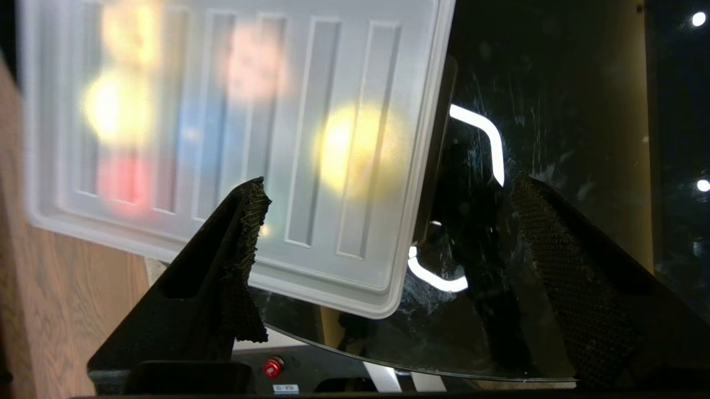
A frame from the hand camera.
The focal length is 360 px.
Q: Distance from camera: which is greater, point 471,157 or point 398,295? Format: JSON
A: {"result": "point 471,157"}
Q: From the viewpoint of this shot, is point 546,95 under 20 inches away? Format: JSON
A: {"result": true}
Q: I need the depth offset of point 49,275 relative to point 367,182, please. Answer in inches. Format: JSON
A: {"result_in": 32.3}
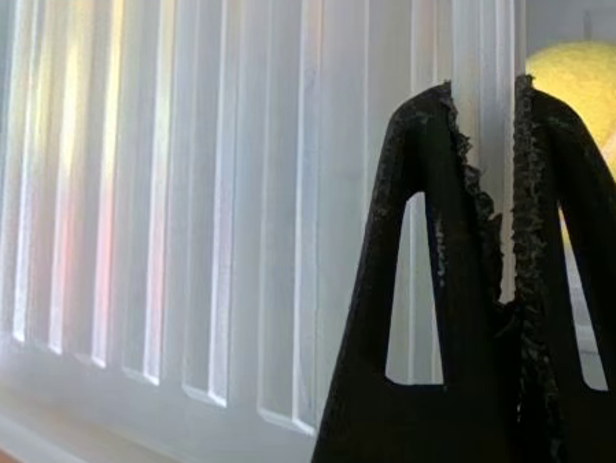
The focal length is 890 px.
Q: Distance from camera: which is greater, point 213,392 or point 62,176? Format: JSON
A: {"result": "point 62,176"}
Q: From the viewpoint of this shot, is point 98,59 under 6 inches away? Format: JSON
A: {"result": false}
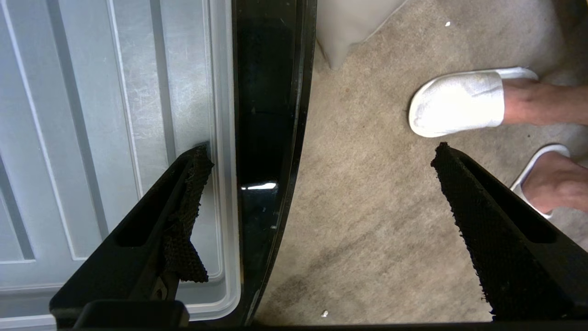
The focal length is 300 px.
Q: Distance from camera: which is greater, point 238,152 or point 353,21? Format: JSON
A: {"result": "point 353,21"}
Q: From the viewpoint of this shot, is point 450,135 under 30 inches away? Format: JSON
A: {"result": true}
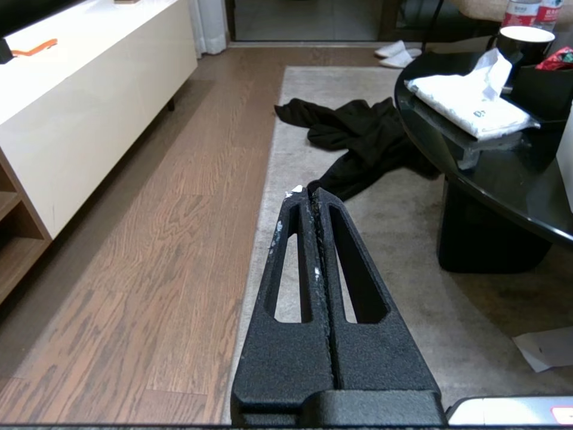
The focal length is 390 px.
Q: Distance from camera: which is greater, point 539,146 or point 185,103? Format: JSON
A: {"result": "point 185,103"}
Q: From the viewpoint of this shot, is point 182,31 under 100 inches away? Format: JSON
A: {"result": true}
